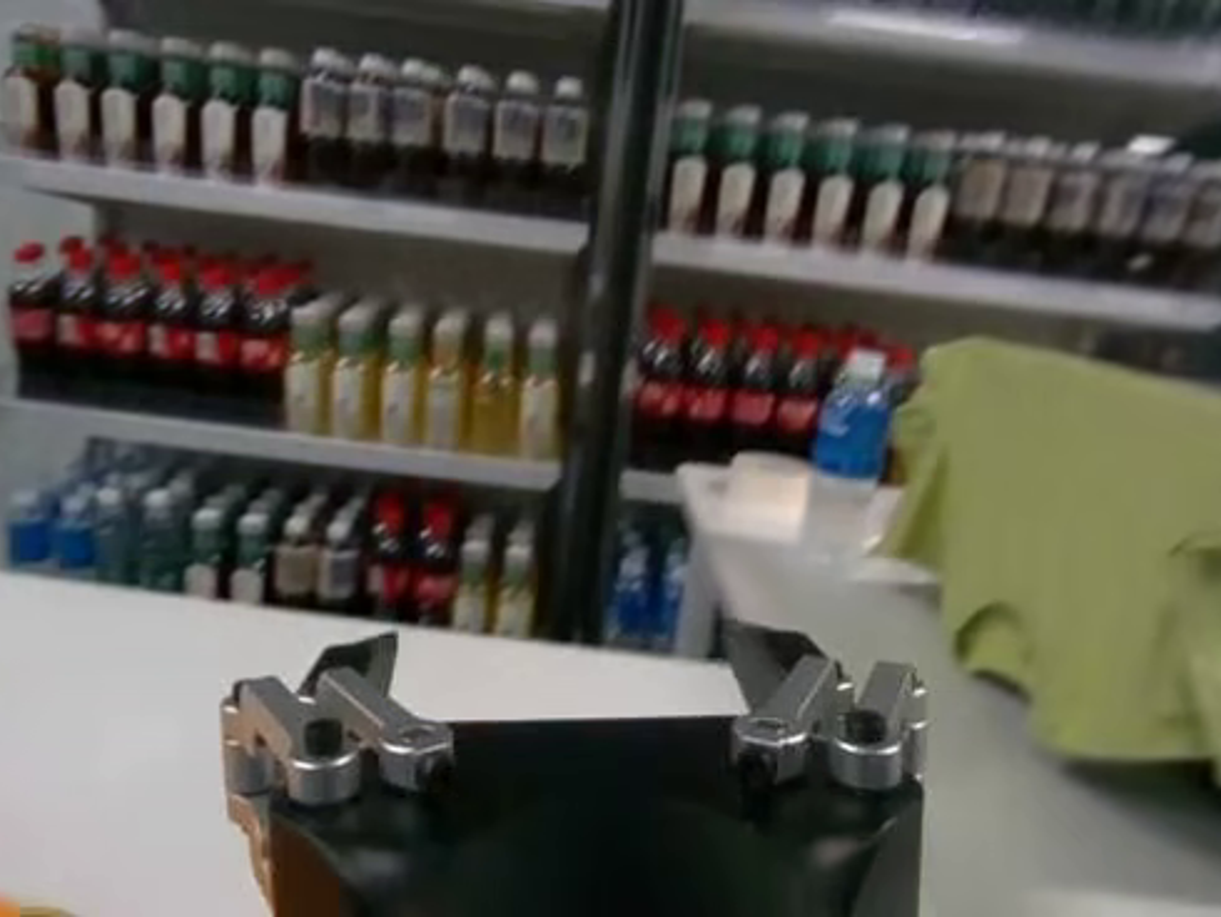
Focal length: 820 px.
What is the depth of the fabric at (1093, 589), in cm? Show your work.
Physical size ~ 21.4 cm
Edges: (1054, 749), (1146, 374)
Apparent size = sqrt((1146 - 1054)**2 + (749 - 374)**2) = 386 px
Depth = focal length * physical size / apparent size = 820 * 21.4 / 386 = 45.5 cm
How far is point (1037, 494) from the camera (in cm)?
52.3
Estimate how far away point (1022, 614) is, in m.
0.52
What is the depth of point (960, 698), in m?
0.56
